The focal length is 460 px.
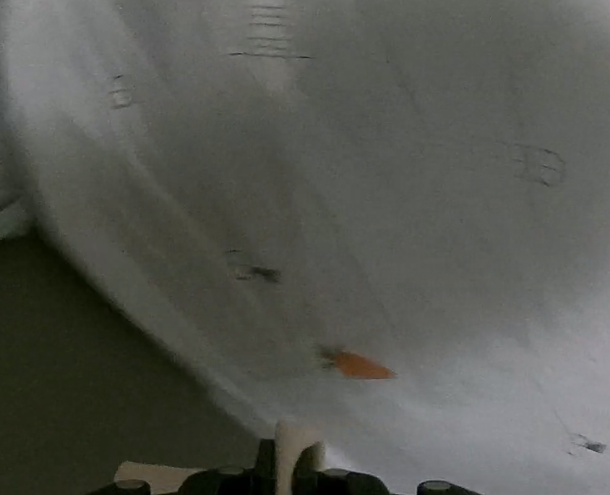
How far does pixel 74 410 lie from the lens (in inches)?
11.92

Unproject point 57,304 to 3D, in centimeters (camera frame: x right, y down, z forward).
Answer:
(-21.6, 4.2, 36.1)

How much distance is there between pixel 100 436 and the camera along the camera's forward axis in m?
0.305

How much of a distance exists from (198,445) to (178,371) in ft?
0.255

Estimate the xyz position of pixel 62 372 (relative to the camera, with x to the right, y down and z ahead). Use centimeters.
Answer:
(-19.1, 9.2, 31.9)

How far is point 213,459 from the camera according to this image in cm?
37.2

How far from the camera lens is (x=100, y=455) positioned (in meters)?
0.293

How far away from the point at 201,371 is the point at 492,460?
353mm

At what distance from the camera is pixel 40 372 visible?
0.303 metres

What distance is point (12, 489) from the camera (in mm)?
222

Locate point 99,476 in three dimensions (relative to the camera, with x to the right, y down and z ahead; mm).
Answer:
(-149, 160, 279)

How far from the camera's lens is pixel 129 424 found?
333mm

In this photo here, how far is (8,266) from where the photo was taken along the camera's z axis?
0.343 metres

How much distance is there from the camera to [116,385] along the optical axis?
35.2cm
